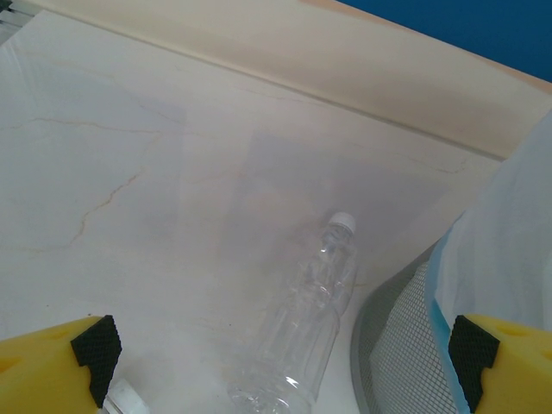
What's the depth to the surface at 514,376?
7.0 centimetres, roughly.

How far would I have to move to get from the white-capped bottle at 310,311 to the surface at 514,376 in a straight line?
Just about 25.8 centimetres.

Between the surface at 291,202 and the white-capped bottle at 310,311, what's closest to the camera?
The white-capped bottle at 310,311 is the nearer one.

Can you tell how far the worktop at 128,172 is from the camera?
It's roughly 35.3 centimetres from the lens.

